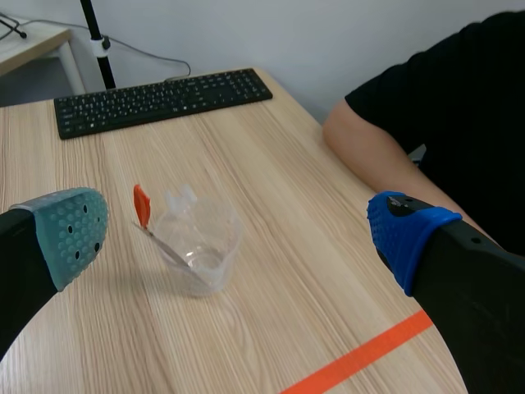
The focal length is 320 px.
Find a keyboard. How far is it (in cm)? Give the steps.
Position in the image: (157, 98)
Edge pixels: (56, 119), (262, 81)
Apparent size = √((262 - 56)² + (119 - 81)²) = 209 px
Physical size ≈ 40.8 cm
Depth = focal length × physical size / apparent size = 320 × 40.8 / 209 = 62.5 cm
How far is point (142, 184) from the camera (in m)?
0.497
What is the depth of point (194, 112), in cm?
62.5
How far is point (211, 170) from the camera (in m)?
0.528
